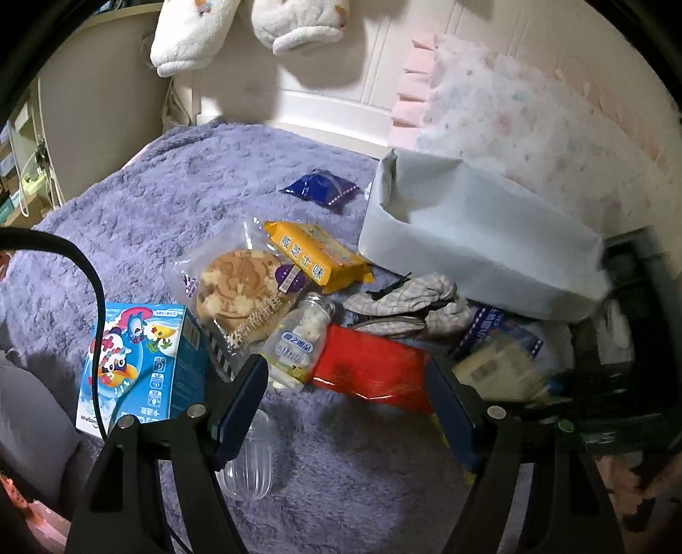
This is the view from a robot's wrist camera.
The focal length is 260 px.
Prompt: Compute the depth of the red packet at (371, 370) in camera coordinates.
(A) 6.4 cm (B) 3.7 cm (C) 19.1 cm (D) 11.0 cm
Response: (C) 19.1 cm

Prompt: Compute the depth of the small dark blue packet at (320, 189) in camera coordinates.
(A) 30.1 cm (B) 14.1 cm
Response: (A) 30.1 cm

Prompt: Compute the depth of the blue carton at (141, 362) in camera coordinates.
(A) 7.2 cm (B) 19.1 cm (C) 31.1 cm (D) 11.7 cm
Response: (D) 11.7 cm

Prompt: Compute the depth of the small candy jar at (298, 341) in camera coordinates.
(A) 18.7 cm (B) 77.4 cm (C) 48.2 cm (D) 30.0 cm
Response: (A) 18.7 cm

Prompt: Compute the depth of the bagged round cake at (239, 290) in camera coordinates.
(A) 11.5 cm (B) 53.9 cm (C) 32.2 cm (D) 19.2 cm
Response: (D) 19.2 cm

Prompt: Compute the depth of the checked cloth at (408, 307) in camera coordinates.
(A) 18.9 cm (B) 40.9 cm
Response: (A) 18.9 cm

